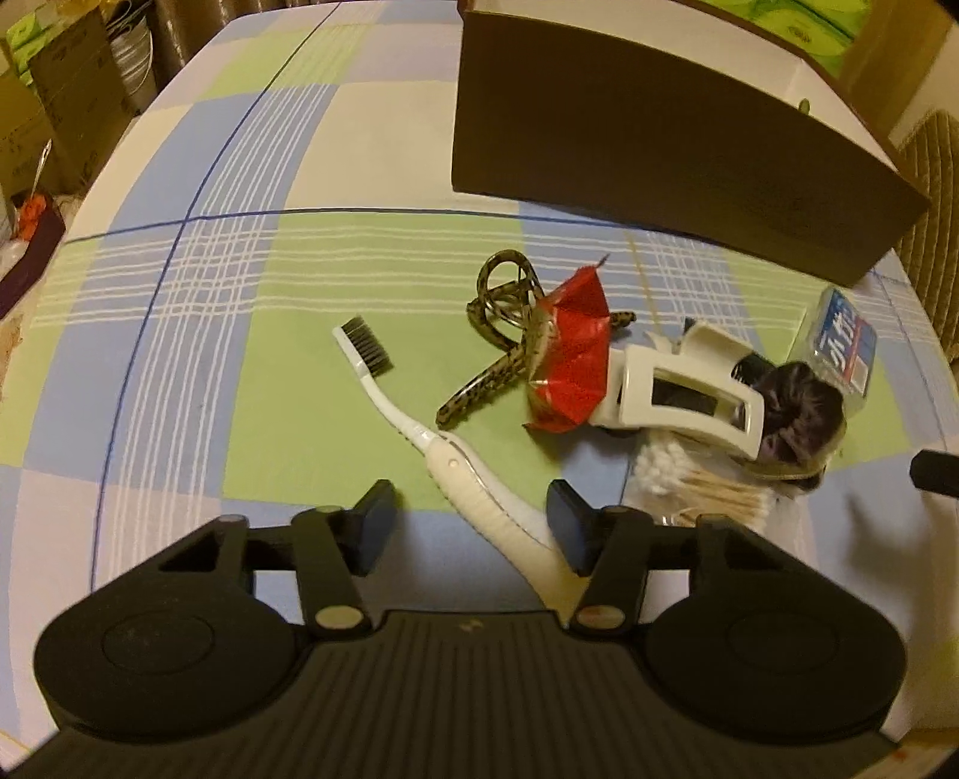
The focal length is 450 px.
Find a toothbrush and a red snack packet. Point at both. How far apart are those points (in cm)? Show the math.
Toothbrush: at (484, 501), depth ≈ 16.7 cm
Red snack packet: at (567, 331), depth ≈ 15.9 cm
Offset across the image ≈ 7.1 cm
Depth offset = 16.7 - 15.9 = 0.8 cm
Straight-line distance = √(offset across the image² + depth offset²) = √(7.1² + 0.8²) = 7.1 cm
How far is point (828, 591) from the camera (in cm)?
5.3
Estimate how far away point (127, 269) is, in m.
0.217
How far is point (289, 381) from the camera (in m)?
0.196
